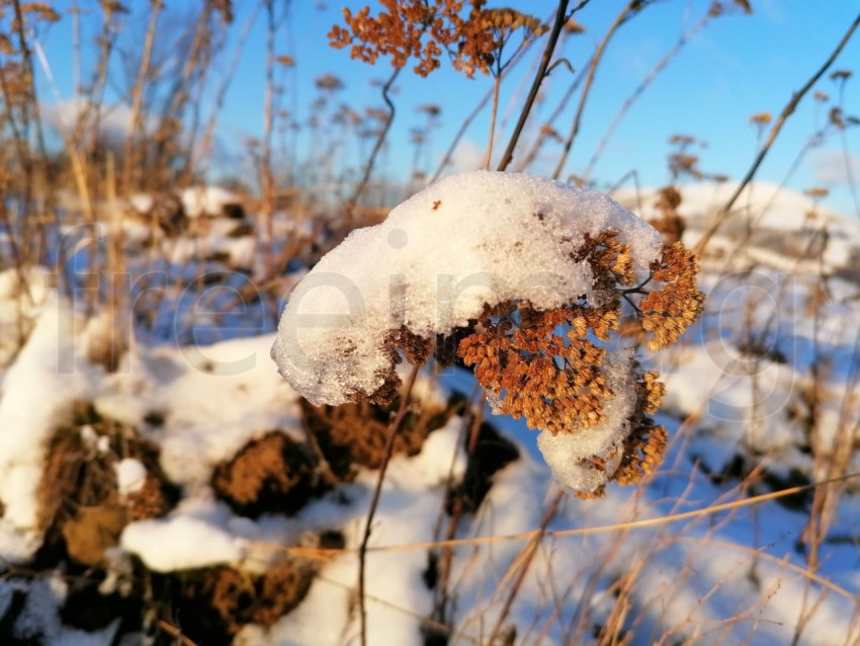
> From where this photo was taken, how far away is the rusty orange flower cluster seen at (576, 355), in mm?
I'd say 144 mm.
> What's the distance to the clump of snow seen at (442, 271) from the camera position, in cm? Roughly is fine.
Around 14 cm.
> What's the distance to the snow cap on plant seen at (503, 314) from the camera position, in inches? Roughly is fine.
Approximately 6 in.
